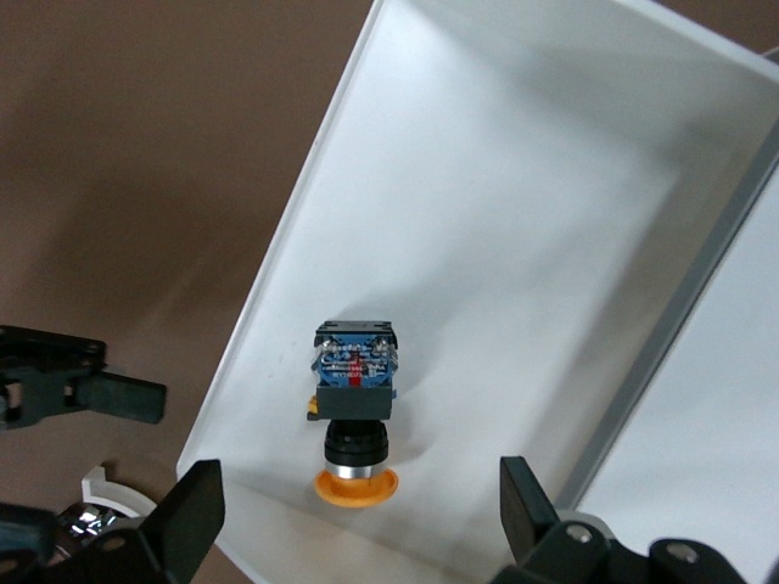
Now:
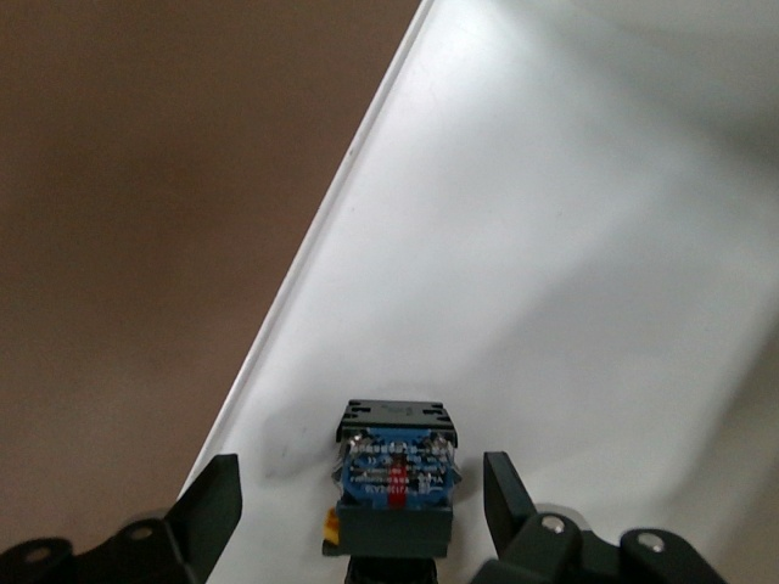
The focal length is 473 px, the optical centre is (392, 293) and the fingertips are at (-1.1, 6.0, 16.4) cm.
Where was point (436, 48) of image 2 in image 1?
[376, 60]
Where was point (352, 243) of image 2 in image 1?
[322, 207]
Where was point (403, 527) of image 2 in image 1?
[360, 400]
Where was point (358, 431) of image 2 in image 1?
[327, 337]
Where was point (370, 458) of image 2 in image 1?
[335, 354]
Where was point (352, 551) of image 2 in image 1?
[327, 417]
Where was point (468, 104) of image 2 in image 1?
[404, 99]
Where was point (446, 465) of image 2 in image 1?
[387, 358]
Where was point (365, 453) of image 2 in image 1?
[332, 351]
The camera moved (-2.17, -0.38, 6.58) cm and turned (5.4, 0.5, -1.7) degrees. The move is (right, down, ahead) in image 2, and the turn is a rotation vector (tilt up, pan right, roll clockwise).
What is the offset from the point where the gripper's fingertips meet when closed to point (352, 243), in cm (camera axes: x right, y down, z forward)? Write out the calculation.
In image 1: (322, 207)
Lens distortion: small
With the camera's turn undone = (322, 207) rotated by (-5.4, -0.5, 1.7) degrees = (321, 250)
Shift in x = 321 - 352 = -31 px
Pixels from centre = 321 - 392 = -71 px
Depth = (focal length · move right - pixels from centre · move ahead) / shift = (473 · (-2.17) - (-71) · 6.58) / (-31) = (-1026.41 - (-467.18)) / (-31) = -559.23 / (-31) = 18.0 cm
Right of the camera = (x - centre x) · depth / focal length = (352 - 392) · 18.0 / 473 = -1.5 cm
Down from the camera = (y - centre y) · depth / focal length = (243 - 293) · 18.0 / 473 = -1.9 cm
Offset = (right, down, depth) - fingertips = (-1.5, -1.9, 18.0) - (-1.1, 6.0, 16.4) = (-0.4, -7.9, 1.6) cm
Is that point where the fingertips would close? no
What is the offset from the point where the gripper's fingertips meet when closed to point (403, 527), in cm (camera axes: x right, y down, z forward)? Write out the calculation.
In image 1: (360, 400)
Lens distortion: small
With the camera's turn undone = (360, 400) rotated by (-5.4, -0.5, 1.7) degrees = (351, 447)
Shift in y = 447 - 527 = -80 px
Pixels from centre = 447 - 293 = 154 px
Depth = (focal length · move down - pixels from centre · move ahead) / shift = (473 · (-0.38) - 154 · 6.58) / (-80) = (-179.74 - 1013.32) / (-80) = -1193.06 / (-80) = 14.9 cm
Right of the camera = (x - centre x) · depth / focal length = (403 - 392) · 14.9 / 473 = 0.3 cm
Down from the camera = (y - centre y) · depth / focal length = (527 - 293) · 14.9 / 473 = 7.4 cm
Offset = (right, down, depth) - fingertips = (0.3, 7.4, 14.9) - (-1.1, 6.0, 16.4) = (1.4, 1.4, -1.5) cm
Is that point where the fingertips would close? maybe
